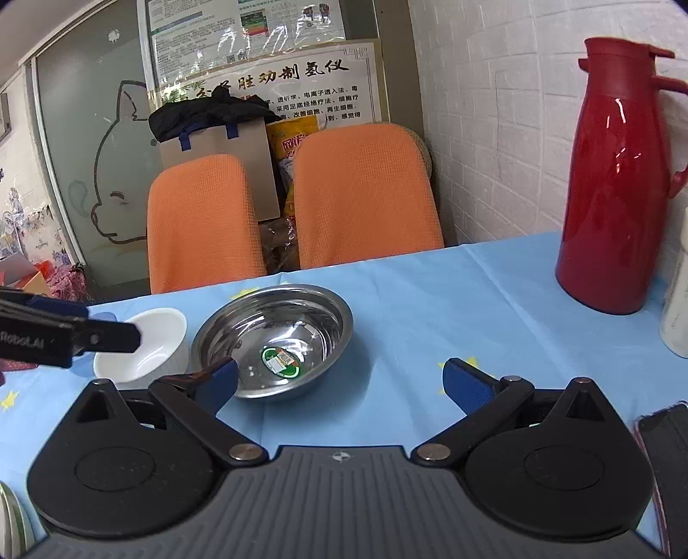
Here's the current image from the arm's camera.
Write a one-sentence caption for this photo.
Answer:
A black robot gripper faces a table with bowls and a tall red jug, with two orange chairs behind it.
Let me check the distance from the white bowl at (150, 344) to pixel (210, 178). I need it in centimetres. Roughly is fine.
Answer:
58
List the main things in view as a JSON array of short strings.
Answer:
["metal bowl", "white bowl", "red jug", "orange chairs", "table with blue cloth", "cardboard box", "black gripper", "framed sign", "brick wall"]
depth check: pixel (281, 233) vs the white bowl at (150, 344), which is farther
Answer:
pixel (281, 233)
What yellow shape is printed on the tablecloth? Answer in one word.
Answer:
Star
